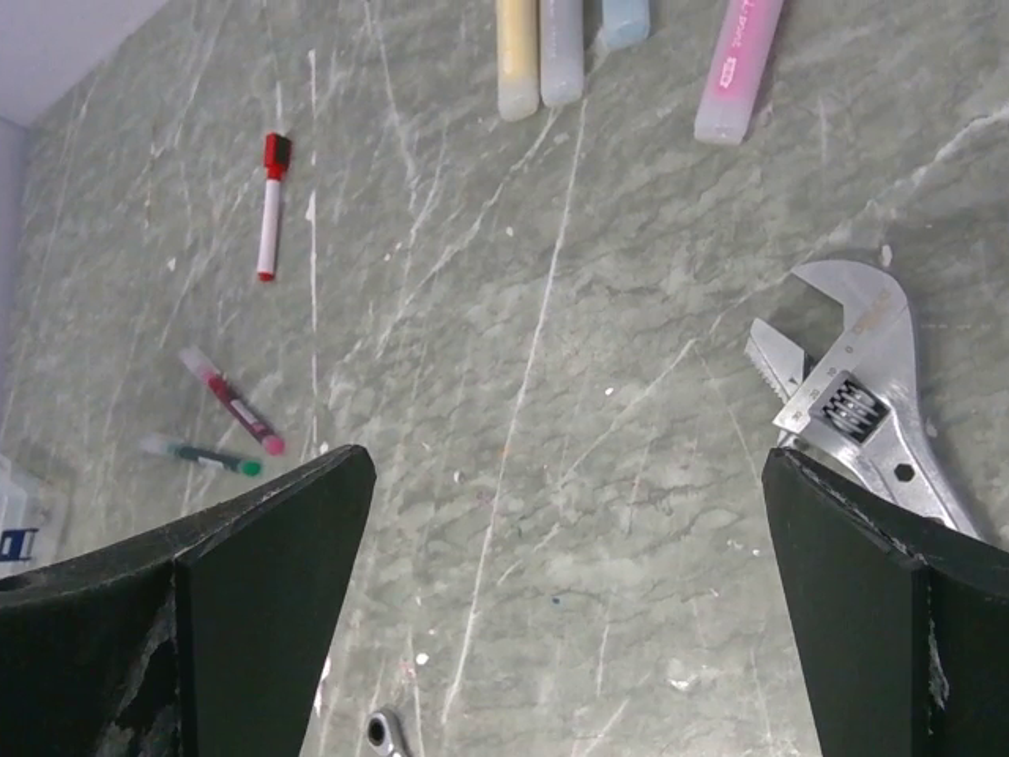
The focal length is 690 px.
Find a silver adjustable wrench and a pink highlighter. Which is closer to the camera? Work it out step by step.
Silver adjustable wrench: pixel (848, 413), depth ≈ 24.6 cm
Pink highlighter: pixel (722, 122), depth ≈ 29.0 cm
Comparison: 24.6 < 29.0
Answer: silver adjustable wrench
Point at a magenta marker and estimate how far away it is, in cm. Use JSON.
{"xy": [199, 363], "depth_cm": 49.3}
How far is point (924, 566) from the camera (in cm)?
7.9
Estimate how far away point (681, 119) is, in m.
0.32
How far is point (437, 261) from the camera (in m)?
0.39
